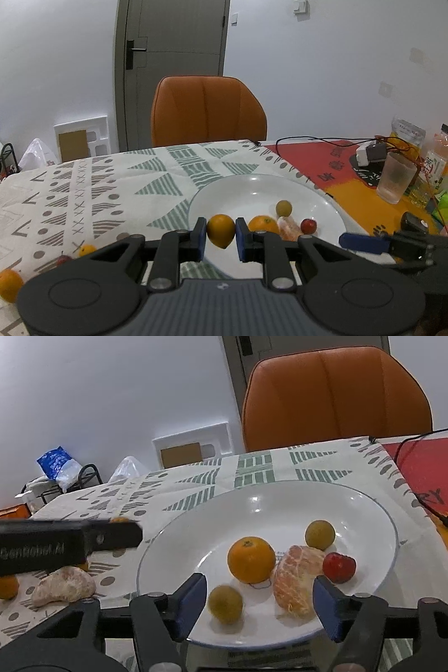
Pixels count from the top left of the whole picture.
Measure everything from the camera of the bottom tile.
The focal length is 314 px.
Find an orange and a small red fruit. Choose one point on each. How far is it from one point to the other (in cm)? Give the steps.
Orange: pixel (4, 586), depth: about 28.8 cm
Small red fruit: pixel (339, 568), depth: about 22.4 cm
Difference in the image plane: about 38.5 cm
Depth difference = 28.8 - 22.4 = 6.4 cm
Total distance = sqrt(difference in the image plane^2 + depth difference^2) = sqrt(38.5^2 + 6.4^2) = 39.0 cm
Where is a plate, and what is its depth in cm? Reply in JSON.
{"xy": [333, 497], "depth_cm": 29.8}
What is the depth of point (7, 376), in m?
1.594
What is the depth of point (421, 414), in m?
0.688
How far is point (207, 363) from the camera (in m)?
1.601
